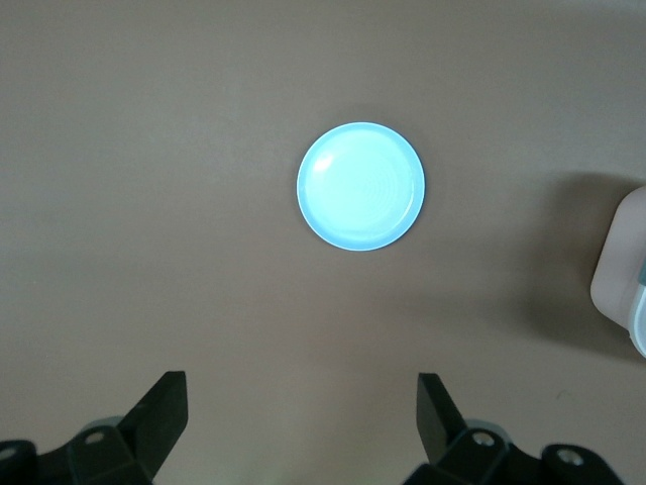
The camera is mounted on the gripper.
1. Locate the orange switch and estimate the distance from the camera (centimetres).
Not in view.
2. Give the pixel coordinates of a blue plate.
(360,187)
